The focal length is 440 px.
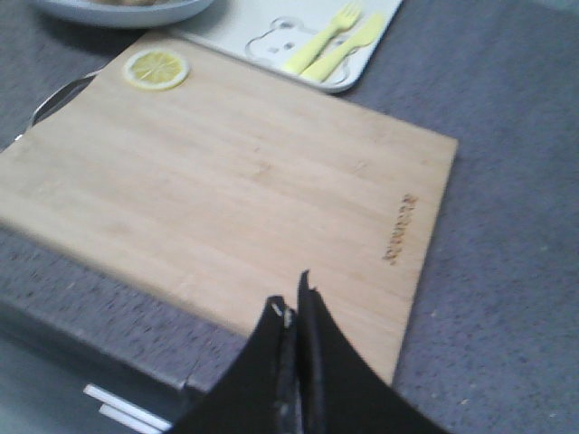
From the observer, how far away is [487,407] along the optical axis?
28.3cm

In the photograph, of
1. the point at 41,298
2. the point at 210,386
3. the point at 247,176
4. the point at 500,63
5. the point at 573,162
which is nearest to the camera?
the point at 210,386

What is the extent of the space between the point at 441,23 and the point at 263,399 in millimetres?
605

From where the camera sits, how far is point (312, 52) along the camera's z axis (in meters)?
0.485

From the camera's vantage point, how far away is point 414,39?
0.546m

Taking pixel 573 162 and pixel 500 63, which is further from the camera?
pixel 500 63

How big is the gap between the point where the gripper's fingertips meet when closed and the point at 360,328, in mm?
184

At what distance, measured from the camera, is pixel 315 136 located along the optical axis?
395mm

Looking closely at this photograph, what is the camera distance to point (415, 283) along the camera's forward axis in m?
0.314

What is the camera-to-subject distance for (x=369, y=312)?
29.6 cm

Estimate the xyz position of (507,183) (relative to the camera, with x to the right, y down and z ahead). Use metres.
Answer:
(0.202, -0.021, 0.410)

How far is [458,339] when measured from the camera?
30.9 centimetres

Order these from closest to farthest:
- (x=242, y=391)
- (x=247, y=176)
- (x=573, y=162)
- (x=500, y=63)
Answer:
(x=242, y=391), (x=247, y=176), (x=573, y=162), (x=500, y=63)

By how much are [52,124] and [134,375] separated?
0.703ft

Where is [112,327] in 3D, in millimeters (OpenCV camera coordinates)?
(-112, 78, 289)

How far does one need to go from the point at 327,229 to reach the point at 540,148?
0.259m

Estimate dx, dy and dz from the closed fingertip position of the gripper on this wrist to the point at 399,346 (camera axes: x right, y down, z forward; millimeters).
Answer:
(69, 57, 168)

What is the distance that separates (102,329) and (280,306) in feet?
0.738

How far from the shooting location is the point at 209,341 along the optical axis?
0.952ft

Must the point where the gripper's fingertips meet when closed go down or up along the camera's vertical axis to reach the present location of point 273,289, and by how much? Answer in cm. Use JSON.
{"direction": "down", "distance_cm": 2.4}

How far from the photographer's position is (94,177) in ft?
1.118

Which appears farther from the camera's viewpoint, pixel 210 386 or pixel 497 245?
pixel 497 245

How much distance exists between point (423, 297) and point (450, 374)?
0.180 ft

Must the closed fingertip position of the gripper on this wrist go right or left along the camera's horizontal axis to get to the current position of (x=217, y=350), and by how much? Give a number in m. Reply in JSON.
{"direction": "left", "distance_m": 0.047}

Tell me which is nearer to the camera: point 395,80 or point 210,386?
point 210,386

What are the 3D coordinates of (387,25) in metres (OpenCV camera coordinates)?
(0.125, -0.225, 0.558)
